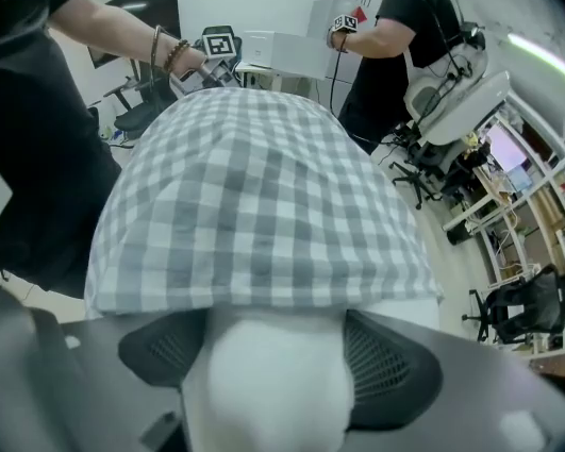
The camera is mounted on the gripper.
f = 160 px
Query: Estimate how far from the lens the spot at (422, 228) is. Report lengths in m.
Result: Approximately 1.35 m.
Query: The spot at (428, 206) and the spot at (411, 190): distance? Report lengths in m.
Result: Approximately 0.29 m.
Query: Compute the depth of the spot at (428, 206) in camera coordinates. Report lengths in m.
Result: Approximately 1.52 m.
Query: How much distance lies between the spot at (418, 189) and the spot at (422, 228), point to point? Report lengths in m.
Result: Approximately 0.44 m.
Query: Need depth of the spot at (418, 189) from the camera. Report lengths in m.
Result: Approximately 1.45 m.
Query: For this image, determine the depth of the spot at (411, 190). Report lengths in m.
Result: Approximately 1.58 m.
